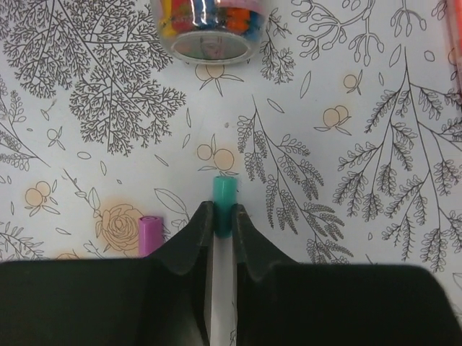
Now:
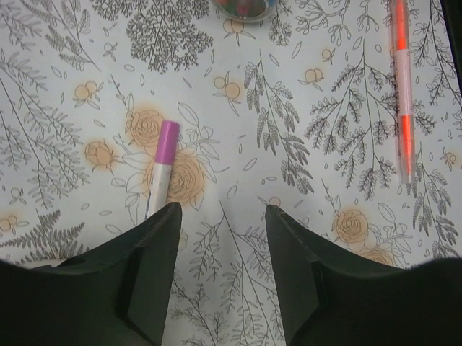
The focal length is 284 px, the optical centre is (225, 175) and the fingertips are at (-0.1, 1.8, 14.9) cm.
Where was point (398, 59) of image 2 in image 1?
[460, 67]
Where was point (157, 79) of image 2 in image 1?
[121, 163]
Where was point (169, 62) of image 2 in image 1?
[132, 137]
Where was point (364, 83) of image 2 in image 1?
[413, 112]
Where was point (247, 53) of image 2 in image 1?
[236, 104]
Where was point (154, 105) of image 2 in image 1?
[125, 197]
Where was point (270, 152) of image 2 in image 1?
[289, 231]
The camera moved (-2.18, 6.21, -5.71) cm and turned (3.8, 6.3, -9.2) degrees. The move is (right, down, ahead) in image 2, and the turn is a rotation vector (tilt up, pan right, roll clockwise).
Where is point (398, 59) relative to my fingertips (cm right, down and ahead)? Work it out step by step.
Match in image 1: (460, 67)
Lens distortion: small
With the camera's turn undone = (460, 67) rotated by (-3.8, -6.3, 9.2) degrees = (419, 128)
Parallax in y = 128 - 59 = 69 px
Pixels from centre = 128 - 175 = -47 px
Depth = (focal length * move down - pixels from centre * move ahead) / parallax = (284 * 6.21 - (-47) * (-5.71)) / 69 = (1763.64 - 268.37) / 69 = 1495.27 / 69 = 21.7 cm
Right of the camera ≈ 13.4 cm
Down from the camera ≈ -9.0 cm
Offset = (right, down, depth) - fingertips = (13.4, -9.0, 21.7) - (-0.1, 1.8, 14.9) = (13.5, -10.8, 6.8) cm
Between the fingers? no
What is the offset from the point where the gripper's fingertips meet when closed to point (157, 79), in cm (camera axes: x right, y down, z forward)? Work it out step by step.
Match in image 1: (121, 163)
Lens distortion: small
With the camera's turn undone = (121, 163) rotated by (-3.8, -6.3, 9.2) degrees = (86, 162)
Parallax in y = 162 - 79 = 83 px
Pixels from centre = 162 - 175 = -13 px
Depth = (focal length * move down - pixels from centre * move ahead) / parallax = (284 * 6.21 - (-13) * (-5.71)) / 83 = (1763.64 - 74.23) / 83 = 1689.41 / 83 = 20.4 cm
Right of the camera = (x - centre x) * depth / focal length = (157 - 225) * 20.4 / 284 = -4.9 cm
Down from the camera = (y - centre y) * depth / focal length = (79 - 175) * 20.4 / 284 = -6.9 cm
Offset = (right, down, depth) - fingertips = (-4.9, -6.9, 20.4) - (-0.1, 1.8, 14.9) = (-4.8, -8.7, 5.5) cm
Between the fingers? no
